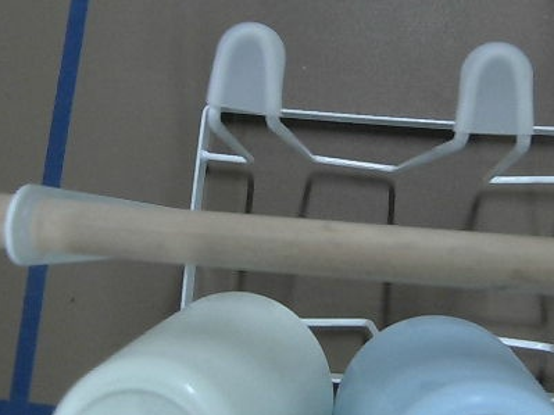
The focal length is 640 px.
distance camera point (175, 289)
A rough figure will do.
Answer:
34 cm
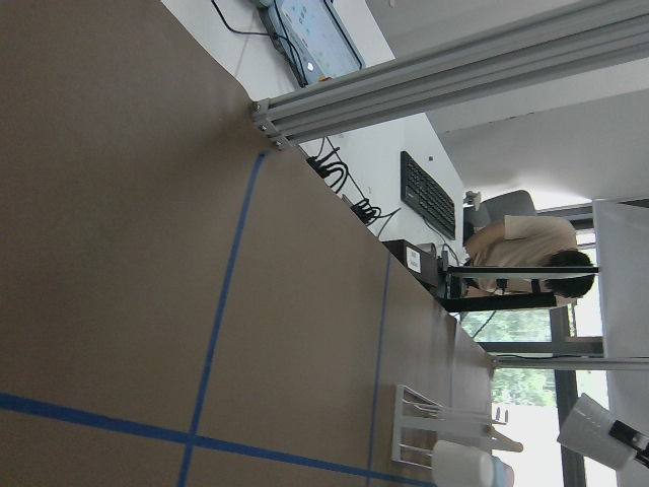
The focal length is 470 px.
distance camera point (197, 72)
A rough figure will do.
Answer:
53 cm
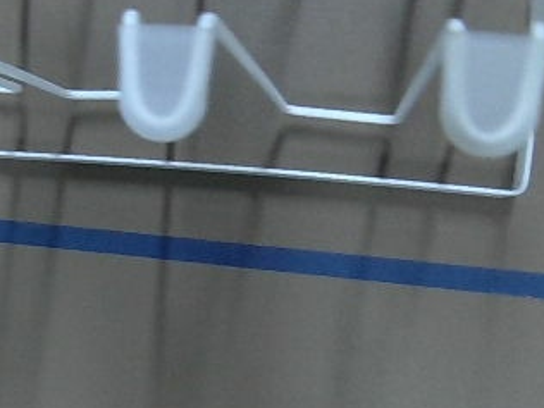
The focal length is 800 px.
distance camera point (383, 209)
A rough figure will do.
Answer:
33 cm
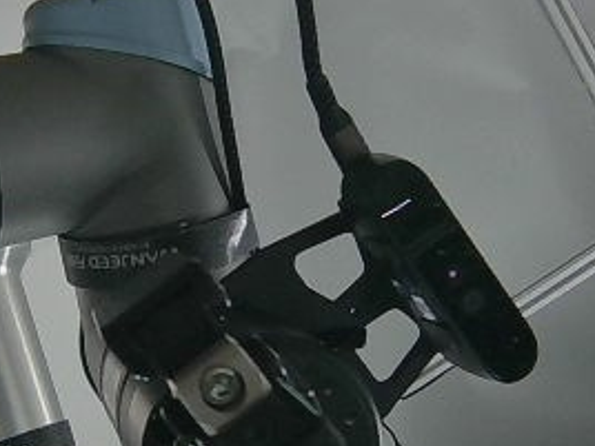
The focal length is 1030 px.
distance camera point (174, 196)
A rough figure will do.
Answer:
44 cm
